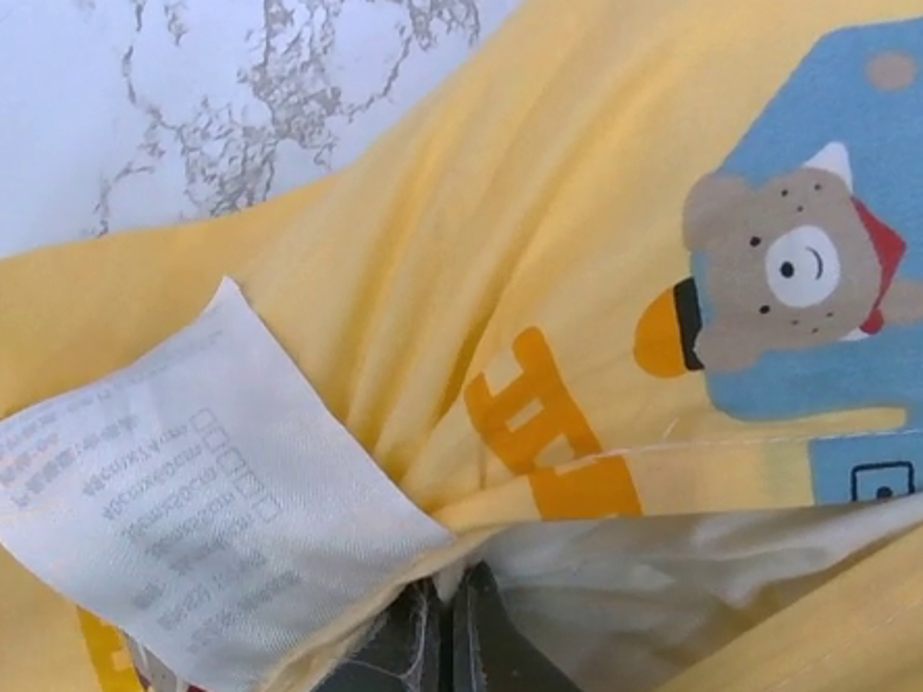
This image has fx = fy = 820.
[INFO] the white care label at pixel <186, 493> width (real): 45 millimeters
